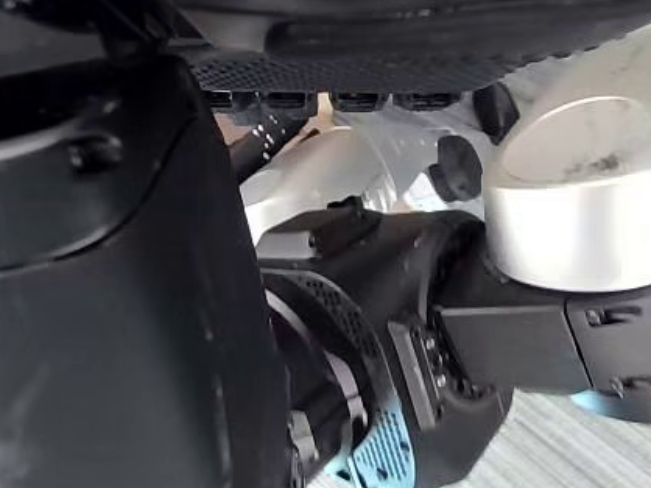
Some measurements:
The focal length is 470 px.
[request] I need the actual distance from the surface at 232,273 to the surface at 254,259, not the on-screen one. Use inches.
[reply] 0.4 in
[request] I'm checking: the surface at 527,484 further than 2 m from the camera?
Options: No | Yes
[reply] No
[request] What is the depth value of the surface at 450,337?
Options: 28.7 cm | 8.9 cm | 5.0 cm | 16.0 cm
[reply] 16.0 cm
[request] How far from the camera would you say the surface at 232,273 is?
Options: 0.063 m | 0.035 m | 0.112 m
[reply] 0.063 m
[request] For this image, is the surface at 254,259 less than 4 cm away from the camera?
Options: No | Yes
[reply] No
